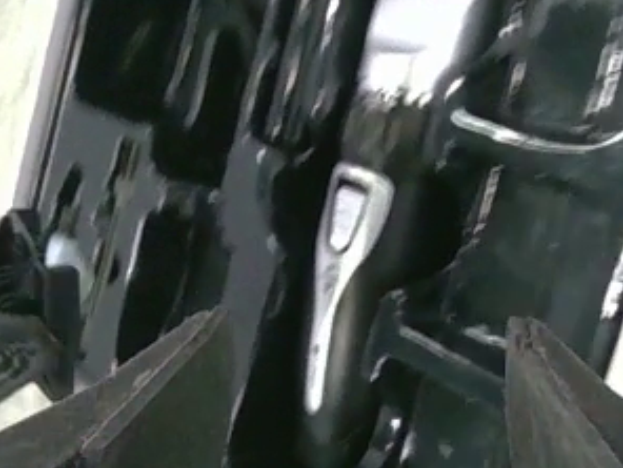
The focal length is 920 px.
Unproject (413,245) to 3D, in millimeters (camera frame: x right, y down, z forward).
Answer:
(29, 3, 253)

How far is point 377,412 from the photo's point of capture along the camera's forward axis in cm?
25.9

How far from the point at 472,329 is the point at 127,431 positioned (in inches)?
6.12

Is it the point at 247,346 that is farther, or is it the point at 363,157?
the point at 247,346

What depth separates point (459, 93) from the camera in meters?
0.244

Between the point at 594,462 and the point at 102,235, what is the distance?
285 mm

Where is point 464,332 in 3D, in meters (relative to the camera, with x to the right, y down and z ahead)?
(0.041, 0.026, 0.240)

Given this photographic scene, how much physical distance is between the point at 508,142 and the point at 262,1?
0.133m

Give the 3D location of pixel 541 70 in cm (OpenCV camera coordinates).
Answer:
(6.0, -4.2, 23.0)

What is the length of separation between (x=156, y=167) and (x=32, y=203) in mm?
75

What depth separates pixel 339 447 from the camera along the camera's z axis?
10.49 inches

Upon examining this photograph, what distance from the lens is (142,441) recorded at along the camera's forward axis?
0.101 m

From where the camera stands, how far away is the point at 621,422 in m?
0.094

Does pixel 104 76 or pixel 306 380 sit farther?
pixel 104 76

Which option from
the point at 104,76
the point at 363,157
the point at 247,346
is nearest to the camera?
the point at 363,157

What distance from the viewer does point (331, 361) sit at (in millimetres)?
270

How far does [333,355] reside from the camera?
0.886 ft

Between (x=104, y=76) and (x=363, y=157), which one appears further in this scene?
(x=104, y=76)

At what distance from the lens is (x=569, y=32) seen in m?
0.226

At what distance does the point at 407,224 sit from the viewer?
9.99 inches

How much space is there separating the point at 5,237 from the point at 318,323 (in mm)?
91

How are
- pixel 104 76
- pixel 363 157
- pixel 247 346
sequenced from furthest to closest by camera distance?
pixel 104 76, pixel 247 346, pixel 363 157

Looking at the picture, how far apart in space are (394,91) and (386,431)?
0.096 metres
